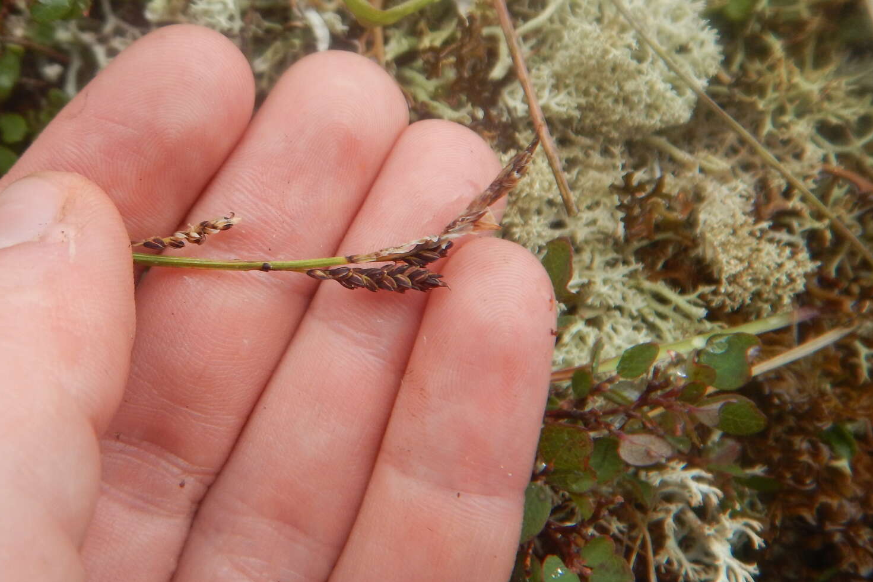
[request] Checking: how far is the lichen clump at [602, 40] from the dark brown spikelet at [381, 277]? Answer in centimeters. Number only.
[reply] 6.1
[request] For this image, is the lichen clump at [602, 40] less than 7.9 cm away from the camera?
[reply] no
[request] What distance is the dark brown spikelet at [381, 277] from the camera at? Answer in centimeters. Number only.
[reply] 12.9
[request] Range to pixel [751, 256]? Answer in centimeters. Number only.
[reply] 14.8
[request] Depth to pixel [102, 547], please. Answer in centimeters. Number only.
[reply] 13.6
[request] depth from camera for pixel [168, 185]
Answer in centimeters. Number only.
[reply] 14.3
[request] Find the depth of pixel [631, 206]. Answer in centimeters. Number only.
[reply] 15.2
